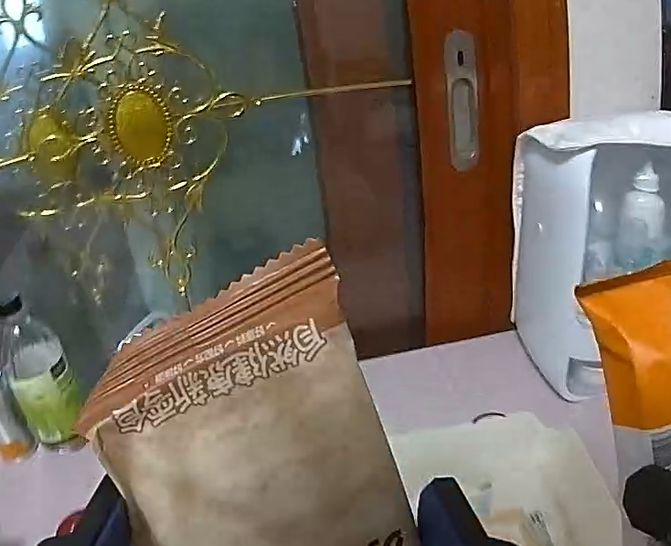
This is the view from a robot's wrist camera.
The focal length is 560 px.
**camera to the orange packet at pixel (665, 367) distance pls
Measure in mm. No need to be exact. Answer in a sentence.**
Relative to the camera, the orange packet at pixel (665, 367) sits at a depth of 136 mm.

**Along the viewing direction, how far away is the brown paper-look biscuit packet at pixel (250, 422)? Measure in mm. No need to be exact. Answer in a sentence.**
From the lens, the brown paper-look biscuit packet at pixel (250, 422) is about 104 mm away.

**What is the distance between the camera and the surface at (404, 87)? Measure in mm. No need to be exact. Answer in a sentence.**
Measured from the camera, the surface at (404, 87) is 600 mm away.

**Tell me the distance between the camera and the surface at (120, 293). Measure in mm. No need to be exact. Answer in a sentence.**
Seen from the camera, the surface at (120, 293) lies at a depth of 644 mm.

